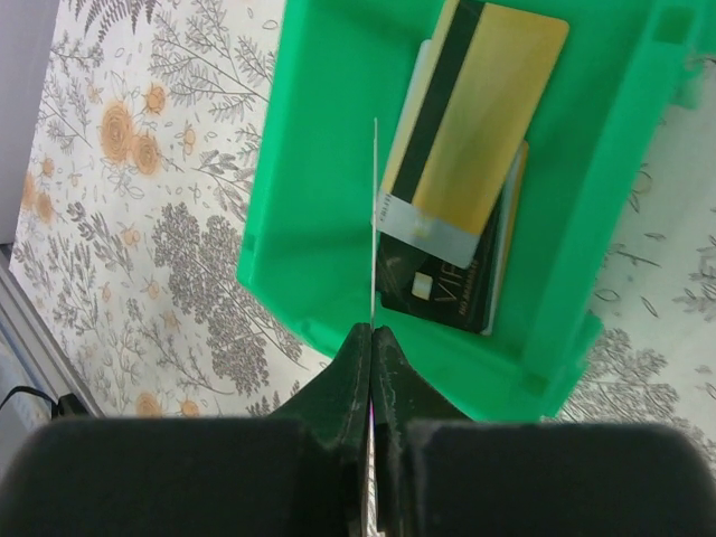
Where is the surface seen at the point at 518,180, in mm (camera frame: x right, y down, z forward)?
(64, -35, 192)

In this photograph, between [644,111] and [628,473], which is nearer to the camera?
[628,473]

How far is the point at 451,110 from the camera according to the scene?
20.1 cm

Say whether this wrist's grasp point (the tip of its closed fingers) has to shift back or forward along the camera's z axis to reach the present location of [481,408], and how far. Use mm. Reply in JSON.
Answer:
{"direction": "forward", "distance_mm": 29}

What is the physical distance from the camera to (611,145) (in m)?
0.111

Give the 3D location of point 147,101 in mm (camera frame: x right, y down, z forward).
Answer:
(-146, -116, 341)

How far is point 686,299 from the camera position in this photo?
169 mm

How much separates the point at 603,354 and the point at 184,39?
30.1 centimetres

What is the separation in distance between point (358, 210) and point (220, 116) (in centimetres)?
13.4

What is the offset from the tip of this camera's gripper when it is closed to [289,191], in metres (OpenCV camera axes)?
(-0.030, -0.049, 0.033)

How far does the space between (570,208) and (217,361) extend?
0.800 feet

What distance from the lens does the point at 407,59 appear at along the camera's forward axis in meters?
0.206

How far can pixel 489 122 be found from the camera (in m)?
0.192

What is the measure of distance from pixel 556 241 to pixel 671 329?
0.173 feet

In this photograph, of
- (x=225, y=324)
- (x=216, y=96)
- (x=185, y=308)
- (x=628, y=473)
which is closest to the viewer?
(x=628, y=473)

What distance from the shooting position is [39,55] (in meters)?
0.440

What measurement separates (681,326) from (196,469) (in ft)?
0.624

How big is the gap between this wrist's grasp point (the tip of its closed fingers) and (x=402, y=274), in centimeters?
8.0

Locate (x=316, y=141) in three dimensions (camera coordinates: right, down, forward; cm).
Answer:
(-1.6, -4.8, 18.4)

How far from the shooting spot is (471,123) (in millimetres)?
196

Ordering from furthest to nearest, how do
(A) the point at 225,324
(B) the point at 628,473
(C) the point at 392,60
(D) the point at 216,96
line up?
(A) the point at 225,324 → (D) the point at 216,96 → (C) the point at 392,60 → (B) the point at 628,473

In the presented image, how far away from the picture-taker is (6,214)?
0.525 metres

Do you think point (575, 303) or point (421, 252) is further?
point (421, 252)

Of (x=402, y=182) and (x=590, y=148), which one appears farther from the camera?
(x=402, y=182)

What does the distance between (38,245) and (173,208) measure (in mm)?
220

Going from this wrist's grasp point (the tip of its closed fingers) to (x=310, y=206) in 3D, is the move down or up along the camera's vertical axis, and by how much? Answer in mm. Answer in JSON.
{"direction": "up", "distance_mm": 45}

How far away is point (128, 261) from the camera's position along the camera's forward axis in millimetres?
380
